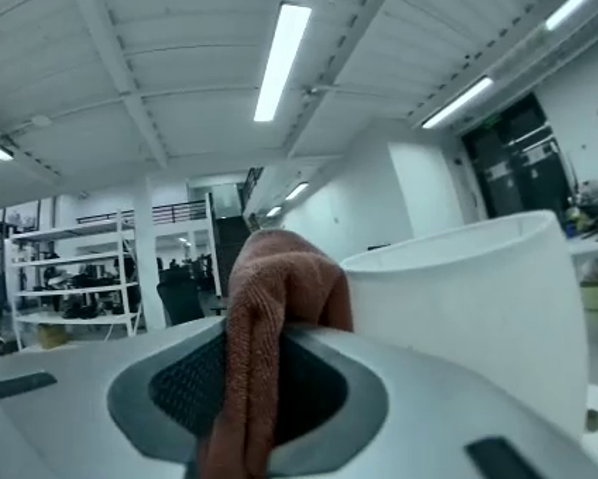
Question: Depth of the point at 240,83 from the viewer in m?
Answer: Roughly 1.76 m

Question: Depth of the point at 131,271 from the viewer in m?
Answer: Roughly 2.49 m

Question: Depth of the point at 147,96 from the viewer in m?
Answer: Roughly 1.50 m

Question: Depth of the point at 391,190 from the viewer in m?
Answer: Roughly 3.14 m

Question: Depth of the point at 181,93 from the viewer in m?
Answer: Roughly 1.65 m

